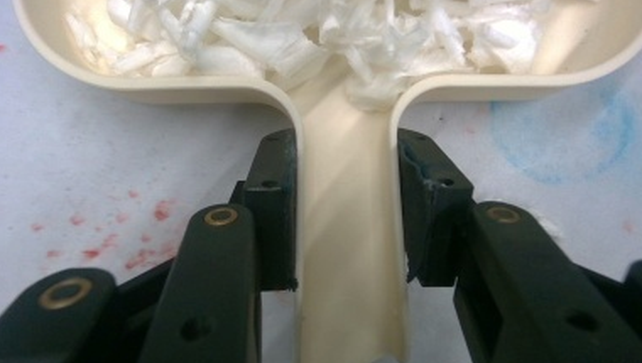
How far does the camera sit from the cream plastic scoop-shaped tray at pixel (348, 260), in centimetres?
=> 9.6 centimetres
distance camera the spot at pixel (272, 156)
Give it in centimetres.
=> 8.0 centimetres
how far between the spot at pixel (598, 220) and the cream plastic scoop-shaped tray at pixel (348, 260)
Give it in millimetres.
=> 82 millimetres
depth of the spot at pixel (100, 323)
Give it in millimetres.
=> 47 millimetres
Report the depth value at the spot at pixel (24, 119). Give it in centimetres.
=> 11.8 centimetres
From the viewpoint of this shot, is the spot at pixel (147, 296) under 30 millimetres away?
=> nope
